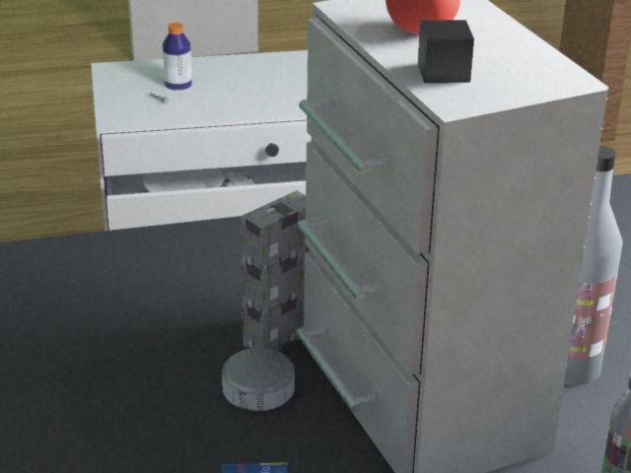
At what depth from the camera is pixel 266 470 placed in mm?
1356

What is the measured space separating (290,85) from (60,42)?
152.3 centimetres

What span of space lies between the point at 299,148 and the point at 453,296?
1.360m

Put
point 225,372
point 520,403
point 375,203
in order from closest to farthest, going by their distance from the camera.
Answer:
point 375,203, point 520,403, point 225,372

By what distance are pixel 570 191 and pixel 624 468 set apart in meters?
0.311

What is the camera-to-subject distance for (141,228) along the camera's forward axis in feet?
6.158

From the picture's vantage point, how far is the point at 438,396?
1.369 meters

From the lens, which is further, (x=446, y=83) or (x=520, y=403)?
(x=520, y=403)

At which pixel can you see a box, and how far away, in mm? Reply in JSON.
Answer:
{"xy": [273, 272], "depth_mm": 1572}

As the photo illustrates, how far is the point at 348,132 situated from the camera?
1368mm

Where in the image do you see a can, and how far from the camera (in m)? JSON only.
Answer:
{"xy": [257, 379], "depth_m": 1.539}

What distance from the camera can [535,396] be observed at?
56.43 inches

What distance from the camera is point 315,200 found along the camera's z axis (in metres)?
1.496

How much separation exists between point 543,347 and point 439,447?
6.08 inches

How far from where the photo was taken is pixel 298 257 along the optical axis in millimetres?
1593

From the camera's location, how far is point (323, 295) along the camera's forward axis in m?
1.536

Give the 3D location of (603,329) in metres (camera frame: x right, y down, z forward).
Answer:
(0.341, 0.110, 1.563)

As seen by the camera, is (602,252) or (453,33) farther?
(602,252)

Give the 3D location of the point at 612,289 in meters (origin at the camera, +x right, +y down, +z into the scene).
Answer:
(0.346, 0.061, 1.537)
